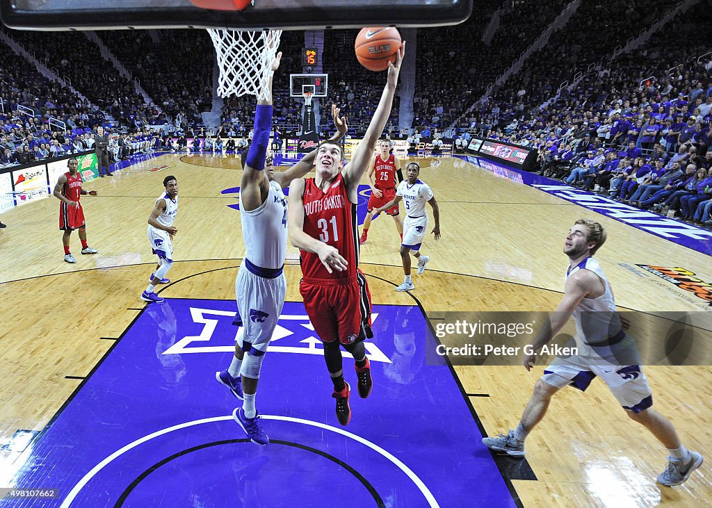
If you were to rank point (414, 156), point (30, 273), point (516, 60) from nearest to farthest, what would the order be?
1. point (30, 273)
2. point (414, 156)
3. point (516, 60)

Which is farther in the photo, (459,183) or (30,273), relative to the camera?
(459,183)

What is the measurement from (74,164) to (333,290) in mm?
6742

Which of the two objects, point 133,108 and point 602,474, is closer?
point 602,474

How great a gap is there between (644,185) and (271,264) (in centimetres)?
1370

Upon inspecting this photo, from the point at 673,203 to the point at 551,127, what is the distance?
39.5ft

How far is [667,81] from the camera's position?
67.1 ft

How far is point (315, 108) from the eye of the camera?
35812 millimetres

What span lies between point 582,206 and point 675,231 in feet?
10.1

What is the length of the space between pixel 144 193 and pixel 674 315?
13.6m

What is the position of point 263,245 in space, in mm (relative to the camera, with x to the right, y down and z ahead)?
(-692, -62, 3875)

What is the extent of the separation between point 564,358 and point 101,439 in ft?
12.0

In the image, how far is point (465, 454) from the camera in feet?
13.6

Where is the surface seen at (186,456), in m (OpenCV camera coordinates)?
(-1.30, 1.56, 3.99)

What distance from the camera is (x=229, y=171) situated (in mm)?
20812

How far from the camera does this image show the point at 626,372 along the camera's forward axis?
3555 mm

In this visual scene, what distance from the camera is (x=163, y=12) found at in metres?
3.91

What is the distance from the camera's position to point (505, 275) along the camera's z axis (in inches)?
335

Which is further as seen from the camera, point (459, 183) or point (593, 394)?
point (459, 183)

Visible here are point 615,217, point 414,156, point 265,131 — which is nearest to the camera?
point 265,131

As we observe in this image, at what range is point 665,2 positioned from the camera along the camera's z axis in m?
30.6

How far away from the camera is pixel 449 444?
426 centimetres

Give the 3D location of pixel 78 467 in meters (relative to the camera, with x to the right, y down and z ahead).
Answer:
(-2.05, 1.58, 3.85)
